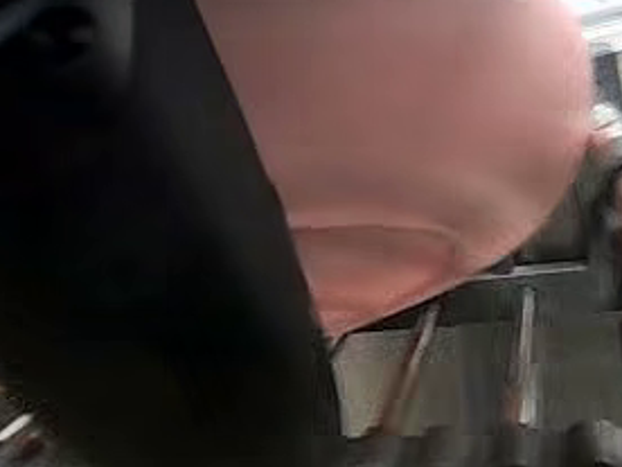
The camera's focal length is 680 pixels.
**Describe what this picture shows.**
A blurry close-up of a large rounded pink object beside a black shape, with a grey background and some thin upright bars below.

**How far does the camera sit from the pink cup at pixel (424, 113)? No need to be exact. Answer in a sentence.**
Measured from the camera, the pink cup at pixel (424, 113) is 9 centimeters away.

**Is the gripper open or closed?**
Can't tell from this view

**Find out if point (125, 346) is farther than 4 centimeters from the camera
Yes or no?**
yes

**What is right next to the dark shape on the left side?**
A large, smooth, rounded pink object is next to the dark shape.

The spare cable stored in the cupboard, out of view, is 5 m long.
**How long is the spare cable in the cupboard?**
5 m

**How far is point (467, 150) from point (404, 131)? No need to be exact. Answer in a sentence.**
From point (467, 150) to point (404, 131) it is 1 centimeter.

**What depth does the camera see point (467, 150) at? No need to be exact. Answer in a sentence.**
Seen from the camera, point (467, 150) lies at a depth of 10 centimeters.

